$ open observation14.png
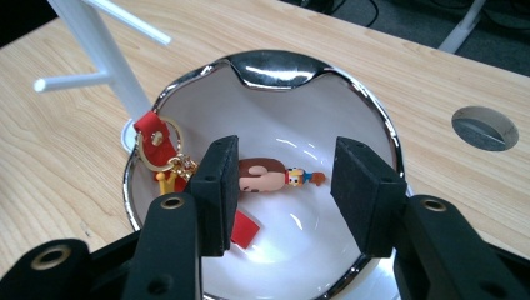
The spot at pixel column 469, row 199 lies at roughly 20.0 centimetres from the camera.
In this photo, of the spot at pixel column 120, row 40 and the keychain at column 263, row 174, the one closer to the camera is the keychain at column 263, row 174.
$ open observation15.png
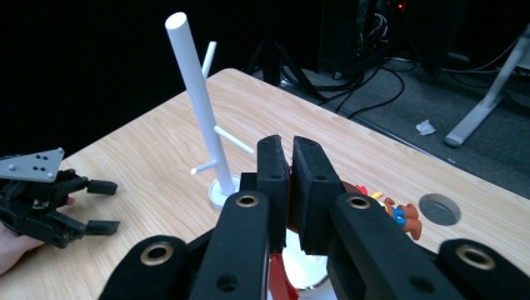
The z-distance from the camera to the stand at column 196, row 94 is 27.5 centimetres.
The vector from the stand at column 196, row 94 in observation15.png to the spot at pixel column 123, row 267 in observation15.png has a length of 23.9 centimetres.
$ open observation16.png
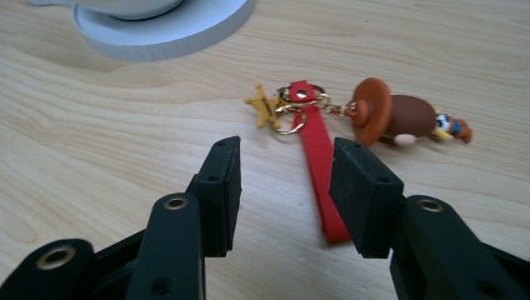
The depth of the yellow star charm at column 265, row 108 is 16.6 centimetres.
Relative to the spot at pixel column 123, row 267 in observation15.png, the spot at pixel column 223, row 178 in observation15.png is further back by 31.5 centimetres.
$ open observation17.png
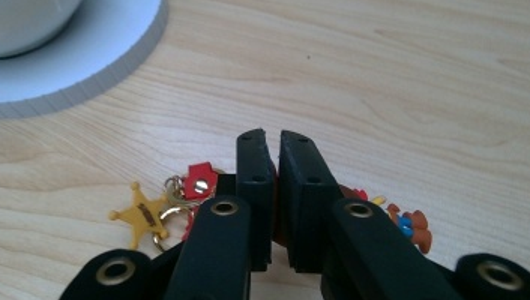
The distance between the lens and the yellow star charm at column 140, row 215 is 14.3 centimetres.
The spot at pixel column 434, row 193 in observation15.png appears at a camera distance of 37.6 centimetres.
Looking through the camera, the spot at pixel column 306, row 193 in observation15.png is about 8.0 centimetres away.
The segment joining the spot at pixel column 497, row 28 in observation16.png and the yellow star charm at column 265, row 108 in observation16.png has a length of 20.8 centimetres.
